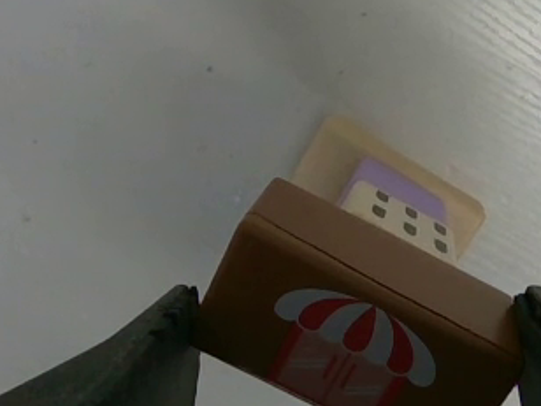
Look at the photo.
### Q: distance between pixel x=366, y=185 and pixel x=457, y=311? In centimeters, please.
5.8 centimeters

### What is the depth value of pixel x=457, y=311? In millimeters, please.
128 millimeters

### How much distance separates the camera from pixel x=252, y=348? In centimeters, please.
13.4 centimeters

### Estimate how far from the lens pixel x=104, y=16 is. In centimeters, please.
23.0 centimeters

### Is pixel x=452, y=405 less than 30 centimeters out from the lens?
Yes

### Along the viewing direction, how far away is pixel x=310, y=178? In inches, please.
8.6 inches

